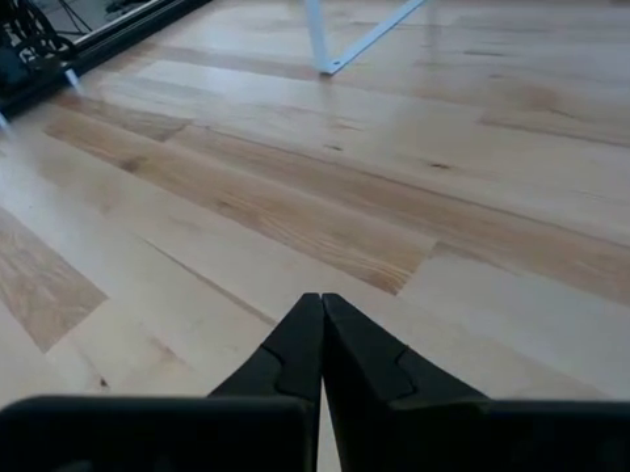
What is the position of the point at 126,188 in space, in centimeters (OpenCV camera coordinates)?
(-15.1, -3.8, 33.4)

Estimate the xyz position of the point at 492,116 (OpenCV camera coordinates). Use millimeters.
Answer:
(121, -82, 305)

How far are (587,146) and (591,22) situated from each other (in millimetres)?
175

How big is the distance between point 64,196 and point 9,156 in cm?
14.4

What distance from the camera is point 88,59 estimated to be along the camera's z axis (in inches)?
22.39

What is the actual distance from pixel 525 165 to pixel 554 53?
0.146 m

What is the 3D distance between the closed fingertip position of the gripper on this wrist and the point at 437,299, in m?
0.114

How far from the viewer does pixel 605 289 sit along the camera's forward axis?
197 mm

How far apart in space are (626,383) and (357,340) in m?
0.144

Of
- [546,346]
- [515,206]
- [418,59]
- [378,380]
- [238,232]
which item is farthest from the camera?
[418,59]

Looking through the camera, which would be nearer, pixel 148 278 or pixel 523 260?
pixel 523 260

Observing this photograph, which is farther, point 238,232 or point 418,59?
point 418,59

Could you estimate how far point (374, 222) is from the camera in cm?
25.3

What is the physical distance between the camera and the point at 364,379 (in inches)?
2.68

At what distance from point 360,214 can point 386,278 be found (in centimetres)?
5.2

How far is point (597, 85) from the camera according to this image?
0.306 meters

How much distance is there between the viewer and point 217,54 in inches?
19.89

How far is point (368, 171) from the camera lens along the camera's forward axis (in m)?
0.288

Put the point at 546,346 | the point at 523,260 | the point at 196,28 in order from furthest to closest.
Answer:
the point at 196,28 → the point at 523,260 → the point at 546,346

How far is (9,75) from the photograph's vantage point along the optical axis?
499 millimetres

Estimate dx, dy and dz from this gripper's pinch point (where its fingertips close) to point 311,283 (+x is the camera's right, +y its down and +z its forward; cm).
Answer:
(-0.4, 0.6, 12.0)

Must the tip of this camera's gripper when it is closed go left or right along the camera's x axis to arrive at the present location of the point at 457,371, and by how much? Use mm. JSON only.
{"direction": "right", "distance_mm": 57}

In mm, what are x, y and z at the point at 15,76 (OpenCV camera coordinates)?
(-371, -198, 503)

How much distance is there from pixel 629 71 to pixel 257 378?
1.176 ft

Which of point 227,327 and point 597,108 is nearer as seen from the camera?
point 227,327

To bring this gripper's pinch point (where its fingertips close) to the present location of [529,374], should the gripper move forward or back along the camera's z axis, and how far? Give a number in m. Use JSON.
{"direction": "forward", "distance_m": 0.067}

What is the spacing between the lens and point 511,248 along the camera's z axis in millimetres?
222
